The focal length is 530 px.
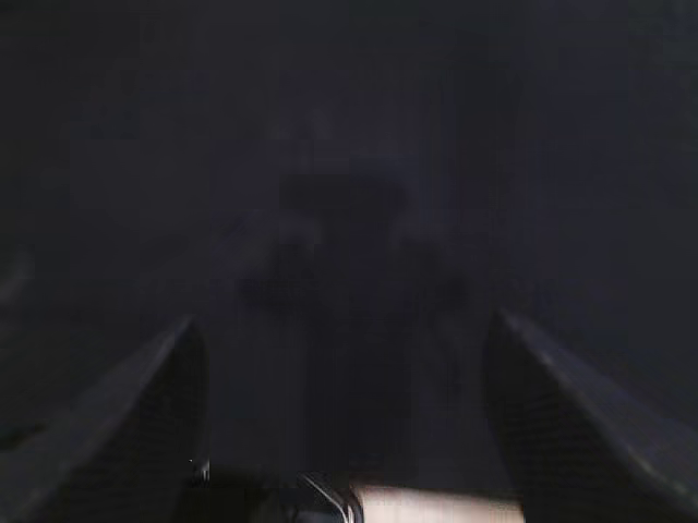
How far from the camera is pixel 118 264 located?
30.4 centimetres

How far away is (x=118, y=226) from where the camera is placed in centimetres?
31.1

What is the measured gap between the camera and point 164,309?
295 mm
